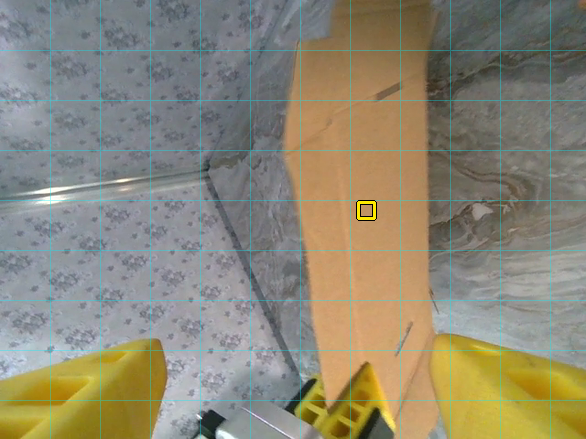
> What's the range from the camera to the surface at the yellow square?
From the lens, the surface at the yellow square is about 20.6 cm away.
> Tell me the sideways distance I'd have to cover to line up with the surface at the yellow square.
Lining my fingers up with the surface at the yellow square takes a sideways move of 4.1 cm to the right.
